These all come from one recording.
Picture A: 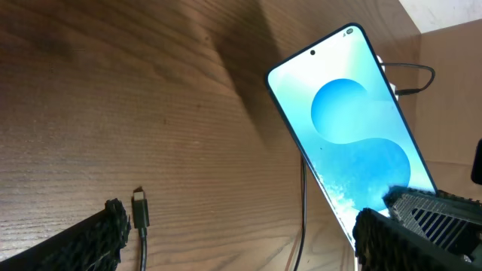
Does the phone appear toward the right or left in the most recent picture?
right

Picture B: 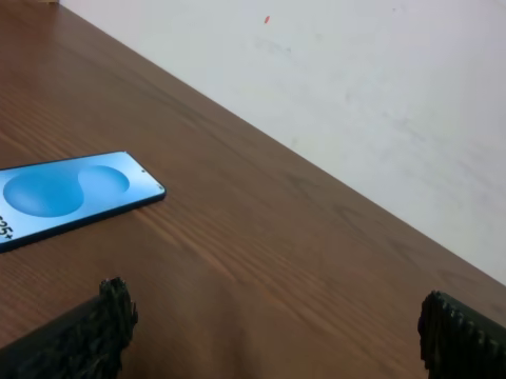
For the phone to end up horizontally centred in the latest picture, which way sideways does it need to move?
right

